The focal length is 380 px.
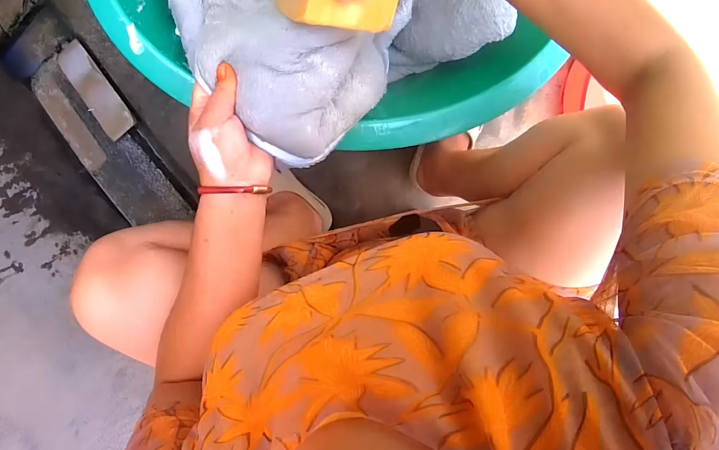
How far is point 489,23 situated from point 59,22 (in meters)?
0.828

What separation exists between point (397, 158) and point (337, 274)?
18.88 inches

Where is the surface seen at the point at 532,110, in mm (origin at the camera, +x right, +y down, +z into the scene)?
(361, -219, 678)

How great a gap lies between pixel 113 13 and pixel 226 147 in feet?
0.918

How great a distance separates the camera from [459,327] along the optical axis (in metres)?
0.190

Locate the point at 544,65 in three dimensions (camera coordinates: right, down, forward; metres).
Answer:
(0.256, -0.200, 0.422)

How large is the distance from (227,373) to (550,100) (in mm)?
745

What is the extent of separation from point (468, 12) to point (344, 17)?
0.656 feet

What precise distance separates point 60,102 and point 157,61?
404 millimetres

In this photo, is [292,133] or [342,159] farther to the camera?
[342,159]

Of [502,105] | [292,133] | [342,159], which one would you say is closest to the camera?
[292,133]

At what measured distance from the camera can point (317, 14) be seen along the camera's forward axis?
0.902 feet

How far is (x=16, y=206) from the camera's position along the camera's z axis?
42.3 centimetres

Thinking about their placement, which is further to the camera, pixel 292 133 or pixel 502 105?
pixel 502 105

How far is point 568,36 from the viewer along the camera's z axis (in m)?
0.219

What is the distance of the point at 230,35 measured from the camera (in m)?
0.287

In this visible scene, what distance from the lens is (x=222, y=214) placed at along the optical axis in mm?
299

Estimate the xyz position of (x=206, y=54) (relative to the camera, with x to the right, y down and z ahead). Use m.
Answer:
(-0.134, -0.153, 0.290)

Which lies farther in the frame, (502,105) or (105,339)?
(502,105)

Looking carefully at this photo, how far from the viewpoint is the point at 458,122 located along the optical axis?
453mm

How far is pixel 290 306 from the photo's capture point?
253 millimetres

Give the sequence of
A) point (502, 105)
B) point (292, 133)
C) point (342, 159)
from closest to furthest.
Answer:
point (292, 133)
point (502, 105)
point (342, 159)

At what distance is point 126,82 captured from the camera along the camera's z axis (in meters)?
0.590
